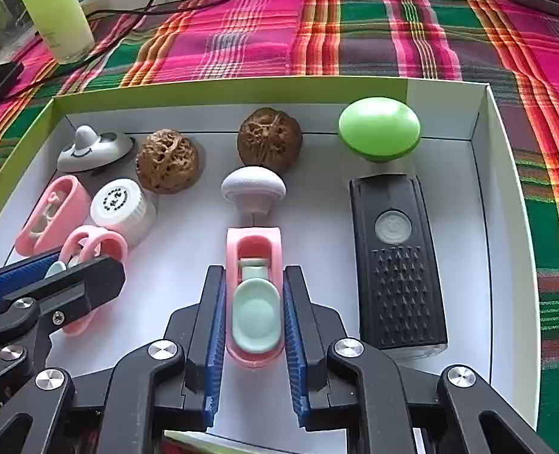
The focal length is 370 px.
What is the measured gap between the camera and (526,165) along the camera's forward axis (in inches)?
5.91

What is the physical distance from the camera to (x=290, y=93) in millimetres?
161

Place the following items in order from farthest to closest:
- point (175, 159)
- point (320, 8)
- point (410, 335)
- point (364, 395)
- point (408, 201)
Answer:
point (320, 8) > point (175, 159) > point (408, 201) > point (410, 335) > point (364, 395)

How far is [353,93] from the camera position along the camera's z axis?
153 millimetres

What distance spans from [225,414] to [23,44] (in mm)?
538

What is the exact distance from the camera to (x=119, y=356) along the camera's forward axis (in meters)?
0.134

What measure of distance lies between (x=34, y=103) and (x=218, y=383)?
304mm

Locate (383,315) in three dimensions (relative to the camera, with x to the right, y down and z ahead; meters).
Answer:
(0.032, 0.027, 0.107)

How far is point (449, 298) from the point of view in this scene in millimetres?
127

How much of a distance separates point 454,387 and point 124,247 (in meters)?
0.133

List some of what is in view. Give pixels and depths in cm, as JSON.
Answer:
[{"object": "black rectangular grater", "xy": [397, 257], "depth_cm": 11.6}, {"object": "white mushroom-shaped knob", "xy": [253, 188], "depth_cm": 14.2}]

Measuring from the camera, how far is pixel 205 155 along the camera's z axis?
0.184 metres

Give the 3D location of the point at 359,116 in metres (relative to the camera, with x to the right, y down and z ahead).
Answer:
(0.032, -0.042, 0.138)

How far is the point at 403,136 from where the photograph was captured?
130 millimetres

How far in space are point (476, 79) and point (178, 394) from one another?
0.704ft

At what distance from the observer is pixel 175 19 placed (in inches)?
11.21

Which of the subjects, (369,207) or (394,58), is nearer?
(369,207)

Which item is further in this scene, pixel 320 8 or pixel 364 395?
pixel 320 8
